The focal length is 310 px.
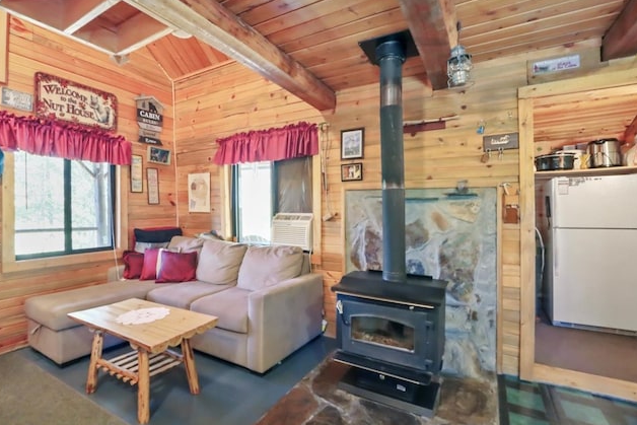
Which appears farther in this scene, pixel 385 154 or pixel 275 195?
pixel 275 195

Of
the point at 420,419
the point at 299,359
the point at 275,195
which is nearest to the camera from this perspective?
the point at 420,419

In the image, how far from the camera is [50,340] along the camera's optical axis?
2.48 m

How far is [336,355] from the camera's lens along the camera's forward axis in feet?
6.91

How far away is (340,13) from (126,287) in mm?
2987

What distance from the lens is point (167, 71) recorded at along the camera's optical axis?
408cm

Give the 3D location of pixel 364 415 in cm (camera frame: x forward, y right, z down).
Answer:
(179, 27, 118)

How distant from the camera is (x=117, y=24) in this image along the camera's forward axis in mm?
2257

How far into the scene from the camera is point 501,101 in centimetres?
231

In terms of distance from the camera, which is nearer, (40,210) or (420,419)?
(420,419)

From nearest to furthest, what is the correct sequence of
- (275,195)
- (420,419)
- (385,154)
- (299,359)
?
(420,419) → (385,154) → (299,359) → (275,195)

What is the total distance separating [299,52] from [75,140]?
256 cm

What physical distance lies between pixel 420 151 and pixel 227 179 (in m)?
2.32

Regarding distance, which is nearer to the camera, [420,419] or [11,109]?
[420,419]

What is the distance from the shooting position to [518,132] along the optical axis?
225cm

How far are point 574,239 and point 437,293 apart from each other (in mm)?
2138

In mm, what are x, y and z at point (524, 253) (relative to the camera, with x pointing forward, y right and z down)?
(2246, 1507, 296)

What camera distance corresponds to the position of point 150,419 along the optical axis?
1830 mm

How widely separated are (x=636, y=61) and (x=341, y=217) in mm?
2308

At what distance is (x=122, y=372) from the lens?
2029mm

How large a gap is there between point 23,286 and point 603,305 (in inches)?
216

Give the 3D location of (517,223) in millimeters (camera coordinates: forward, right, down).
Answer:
(2276, 1475, 83)

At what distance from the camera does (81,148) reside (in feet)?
10.4
